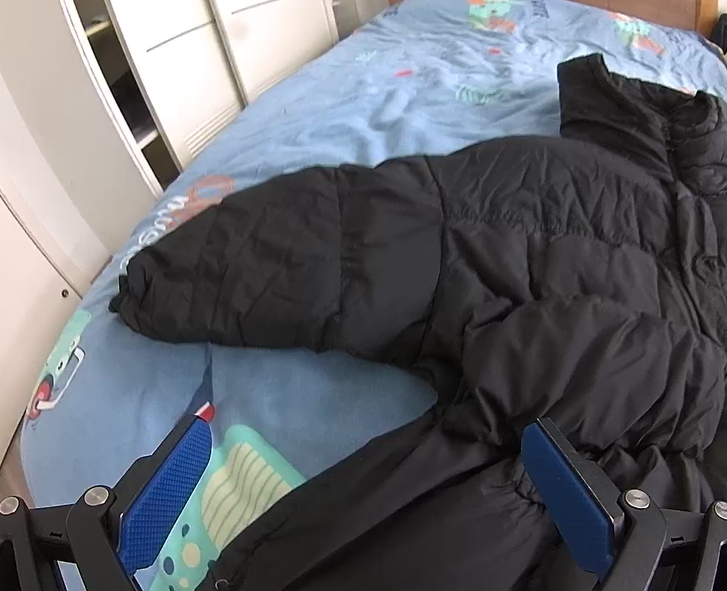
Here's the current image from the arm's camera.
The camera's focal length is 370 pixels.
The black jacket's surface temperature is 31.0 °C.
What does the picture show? A black puffer jacket lies on a bed with a blue patterned sheet, next to pale cabinets, with gripper fingers in the foreground.
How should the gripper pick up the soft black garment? Pinch a thick fold of the fabric gently and lift slowly so it doesn't snag or tear.
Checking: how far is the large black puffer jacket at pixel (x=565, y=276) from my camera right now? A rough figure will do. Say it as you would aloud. Twenty-three centimetres
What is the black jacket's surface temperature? The black jacket's surface temperature is 31.0 °C.
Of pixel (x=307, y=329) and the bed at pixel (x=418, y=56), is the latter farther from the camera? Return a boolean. True
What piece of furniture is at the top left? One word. Cabinet
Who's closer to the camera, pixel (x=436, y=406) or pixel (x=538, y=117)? Pixel (x=436, y=406)
